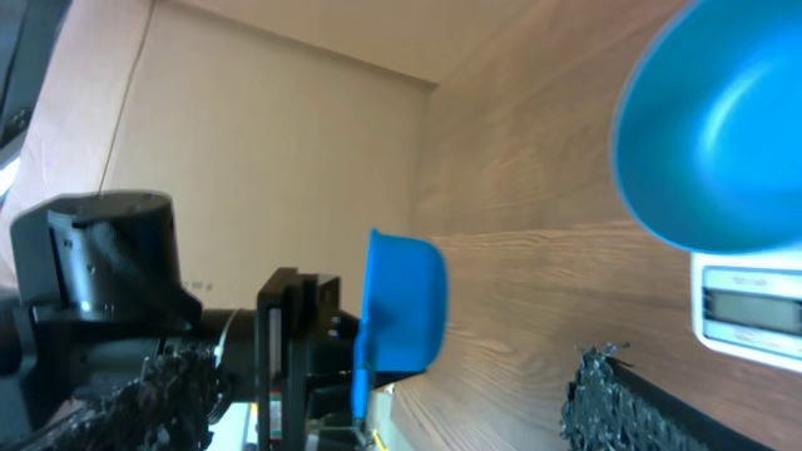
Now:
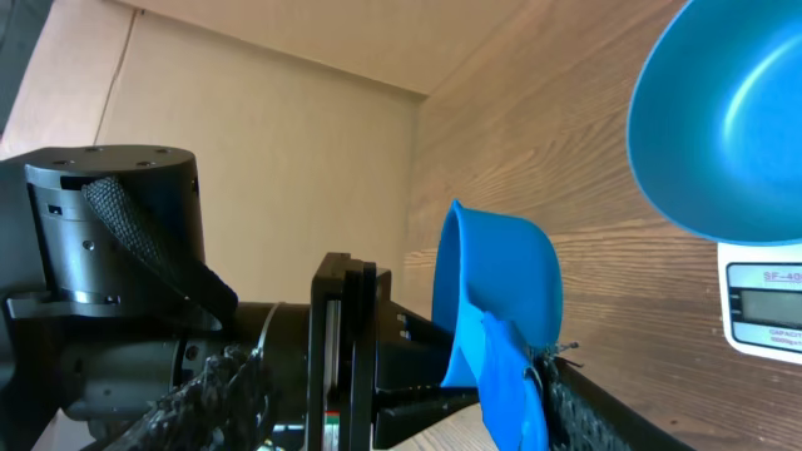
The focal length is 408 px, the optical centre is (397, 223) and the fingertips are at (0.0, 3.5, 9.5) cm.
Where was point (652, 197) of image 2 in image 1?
[634, 206]
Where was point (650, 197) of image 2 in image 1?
[632, 206]
